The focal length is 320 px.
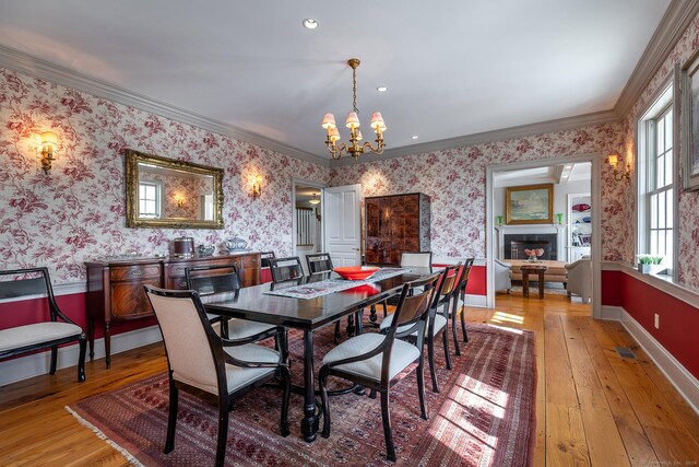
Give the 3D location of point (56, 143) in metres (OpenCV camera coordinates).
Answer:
(-2.51, -0.77, 2.77)

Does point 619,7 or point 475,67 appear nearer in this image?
point 619,7

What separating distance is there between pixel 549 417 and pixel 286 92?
3.41m

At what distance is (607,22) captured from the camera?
89.3 inches

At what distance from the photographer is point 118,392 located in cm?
231

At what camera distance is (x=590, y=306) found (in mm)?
4758

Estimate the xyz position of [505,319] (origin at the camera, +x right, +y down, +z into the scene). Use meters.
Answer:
(1.97, 1.09, 4.09)

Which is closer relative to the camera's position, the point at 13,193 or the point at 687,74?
the point at 687,74

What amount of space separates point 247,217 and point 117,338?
6.67 ft

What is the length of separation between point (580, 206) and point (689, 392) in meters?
6.85

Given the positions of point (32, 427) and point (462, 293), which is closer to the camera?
point (32, 427)

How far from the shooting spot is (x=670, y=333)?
2.45 m

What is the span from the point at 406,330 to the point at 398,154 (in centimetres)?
399

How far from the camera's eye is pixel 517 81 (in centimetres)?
311

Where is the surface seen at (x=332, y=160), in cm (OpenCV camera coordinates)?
(-32, -137, 607)

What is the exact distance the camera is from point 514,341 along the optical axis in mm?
3250

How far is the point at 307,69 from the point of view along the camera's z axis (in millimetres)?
2844

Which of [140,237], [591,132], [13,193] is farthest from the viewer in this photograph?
[591,132]

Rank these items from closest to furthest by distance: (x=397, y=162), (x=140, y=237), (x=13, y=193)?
(x=13, y=193)
(x=140, y=237)
(x=397, y=162)

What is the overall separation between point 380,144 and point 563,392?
2273 millimetres

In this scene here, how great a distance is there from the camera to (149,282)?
9.74 feet

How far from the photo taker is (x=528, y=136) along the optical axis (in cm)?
444

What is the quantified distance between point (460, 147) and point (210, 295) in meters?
4.20
